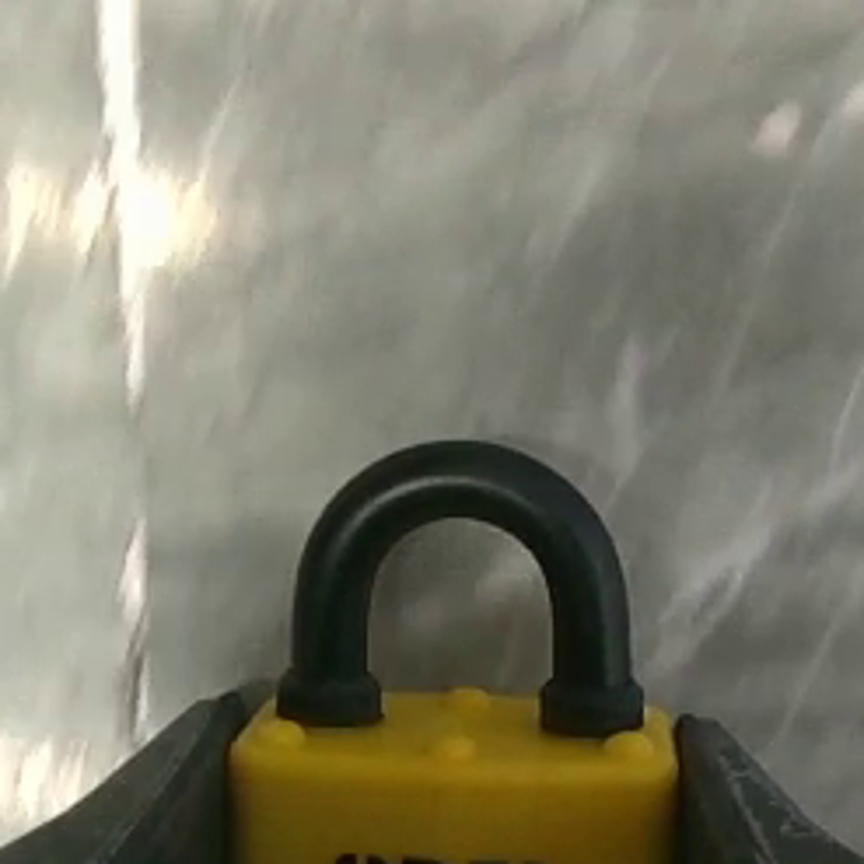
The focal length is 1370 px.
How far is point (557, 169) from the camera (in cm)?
14.7
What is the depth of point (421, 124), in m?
0.14
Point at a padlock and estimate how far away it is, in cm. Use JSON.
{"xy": [449, 851], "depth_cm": 12.7}
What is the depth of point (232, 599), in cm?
15.2
